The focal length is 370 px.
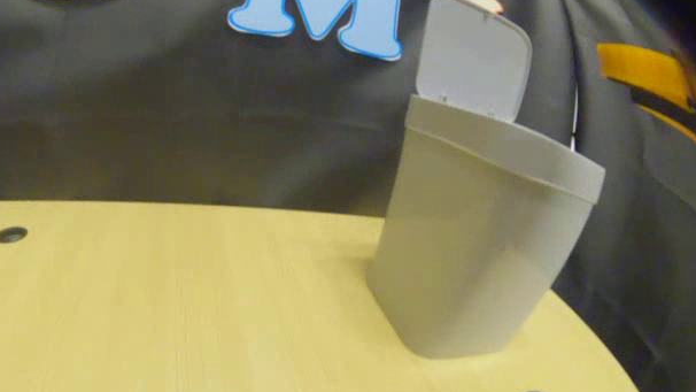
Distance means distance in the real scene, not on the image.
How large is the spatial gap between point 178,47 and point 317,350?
0.530 metres

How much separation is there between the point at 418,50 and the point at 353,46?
5.11 inches

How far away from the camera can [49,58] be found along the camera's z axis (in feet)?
1.362

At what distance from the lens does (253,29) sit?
54.0 cm

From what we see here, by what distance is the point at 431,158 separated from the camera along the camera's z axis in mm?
394

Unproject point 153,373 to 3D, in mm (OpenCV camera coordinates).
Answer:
(-146, 160, 228)

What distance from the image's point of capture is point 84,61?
0.445 m

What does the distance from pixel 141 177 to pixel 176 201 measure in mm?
79

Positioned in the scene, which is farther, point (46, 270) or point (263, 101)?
point (263, 101)

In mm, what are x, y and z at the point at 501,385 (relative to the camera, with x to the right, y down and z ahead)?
(196, 213, 342)

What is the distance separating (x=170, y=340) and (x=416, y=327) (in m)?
0.248

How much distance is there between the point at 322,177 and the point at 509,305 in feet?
1.387

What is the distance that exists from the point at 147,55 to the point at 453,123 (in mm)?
456

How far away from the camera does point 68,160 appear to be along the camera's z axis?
19.04 inches

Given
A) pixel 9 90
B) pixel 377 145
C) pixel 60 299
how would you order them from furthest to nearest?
1. pixel 377 145
2. pixel 9 90
3. pixel 60 299

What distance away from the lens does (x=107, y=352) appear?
9.00 inches

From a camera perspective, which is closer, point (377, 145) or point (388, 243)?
point (388, 243)

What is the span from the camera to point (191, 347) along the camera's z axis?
27.1cm

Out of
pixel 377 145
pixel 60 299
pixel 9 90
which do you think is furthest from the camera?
pixel 377 145

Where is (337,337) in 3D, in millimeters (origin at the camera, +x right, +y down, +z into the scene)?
(-4, 158, 348)

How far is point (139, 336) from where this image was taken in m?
0.262

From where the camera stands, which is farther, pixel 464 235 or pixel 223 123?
pixel 223 123

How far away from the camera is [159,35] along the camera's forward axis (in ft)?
1.595
